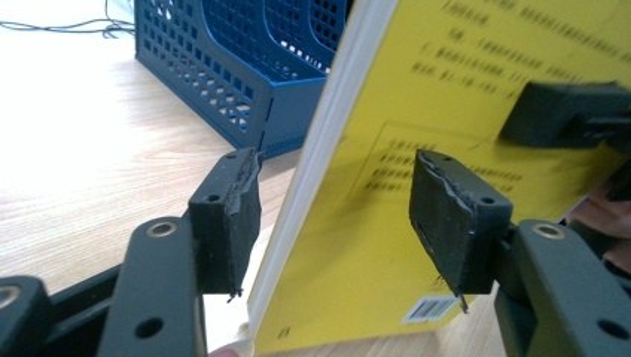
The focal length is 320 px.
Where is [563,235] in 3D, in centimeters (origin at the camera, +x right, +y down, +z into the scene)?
(5.3, 1.2, 6.8)

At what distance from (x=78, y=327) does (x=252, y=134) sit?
0.271m

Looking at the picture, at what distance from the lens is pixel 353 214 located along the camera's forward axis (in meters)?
0.133

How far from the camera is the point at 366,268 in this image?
0.160m

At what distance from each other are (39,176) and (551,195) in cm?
34.2

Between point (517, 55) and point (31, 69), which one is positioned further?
point (31, 69)

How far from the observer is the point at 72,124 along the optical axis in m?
0.297

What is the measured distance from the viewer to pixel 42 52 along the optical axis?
37.3cm

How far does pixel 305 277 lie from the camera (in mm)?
150

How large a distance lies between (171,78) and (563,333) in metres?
0.424

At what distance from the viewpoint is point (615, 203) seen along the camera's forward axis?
0.165 m

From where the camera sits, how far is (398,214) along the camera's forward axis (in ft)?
0.464

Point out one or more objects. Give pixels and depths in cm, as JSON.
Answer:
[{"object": "book", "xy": [369, 222], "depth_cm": 13.8}, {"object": "rack", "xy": [246, 67], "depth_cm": 30.1}]

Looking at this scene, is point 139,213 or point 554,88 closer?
point 554,88

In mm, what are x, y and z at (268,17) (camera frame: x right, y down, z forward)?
(-73, -253, 503)

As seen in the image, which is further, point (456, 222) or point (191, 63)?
point (191, 63)

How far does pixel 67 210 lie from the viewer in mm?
228
